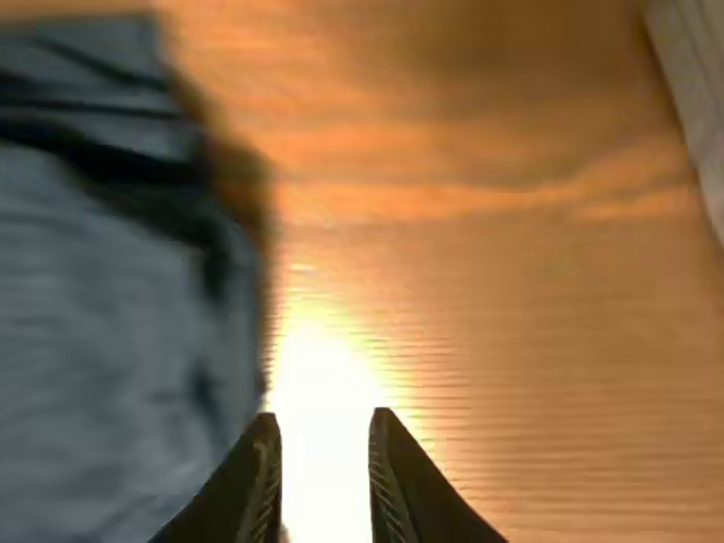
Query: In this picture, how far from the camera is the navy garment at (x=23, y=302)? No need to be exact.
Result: About 248 millimetres from the camera.
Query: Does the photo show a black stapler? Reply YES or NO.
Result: NO.
